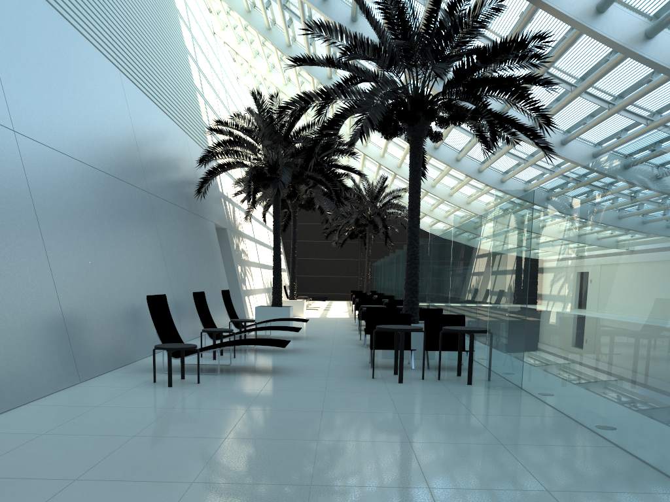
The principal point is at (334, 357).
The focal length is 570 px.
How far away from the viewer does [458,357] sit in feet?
28.6

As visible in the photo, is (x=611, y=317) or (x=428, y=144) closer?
(x=611, y=317)

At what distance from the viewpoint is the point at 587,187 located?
229 inches

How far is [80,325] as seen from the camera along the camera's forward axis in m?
7.92

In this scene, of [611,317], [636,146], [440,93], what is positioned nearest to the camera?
[636,146]

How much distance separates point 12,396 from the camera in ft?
19.9

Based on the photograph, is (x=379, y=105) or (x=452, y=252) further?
(x=452, y=252)

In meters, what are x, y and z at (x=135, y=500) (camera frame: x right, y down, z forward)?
(-1.27, 0.91, 3.64)

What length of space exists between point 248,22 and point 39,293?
18477 mm

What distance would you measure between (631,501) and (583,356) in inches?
91.8

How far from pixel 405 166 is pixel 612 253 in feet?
78.8

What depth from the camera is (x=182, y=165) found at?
15681 mm

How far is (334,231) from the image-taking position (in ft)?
124

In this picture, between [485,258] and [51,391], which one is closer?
[51,391]

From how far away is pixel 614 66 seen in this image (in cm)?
1114

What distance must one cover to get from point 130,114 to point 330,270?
2934 cm

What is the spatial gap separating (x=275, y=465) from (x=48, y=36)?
821 cm

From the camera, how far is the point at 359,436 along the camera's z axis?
5225 mm

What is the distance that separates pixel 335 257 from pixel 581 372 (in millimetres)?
35861

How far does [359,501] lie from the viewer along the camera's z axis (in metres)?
3.70

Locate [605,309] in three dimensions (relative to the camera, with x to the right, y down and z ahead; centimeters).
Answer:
(255, -45, 537)

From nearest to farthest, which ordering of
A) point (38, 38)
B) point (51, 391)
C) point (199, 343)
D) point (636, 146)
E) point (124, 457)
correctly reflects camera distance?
point (124, 457)
point (636, 146)
point (51, 391)
point (38, 38)
point (199, 343)

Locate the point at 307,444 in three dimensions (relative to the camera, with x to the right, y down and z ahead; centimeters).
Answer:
(-24, 76, 496)
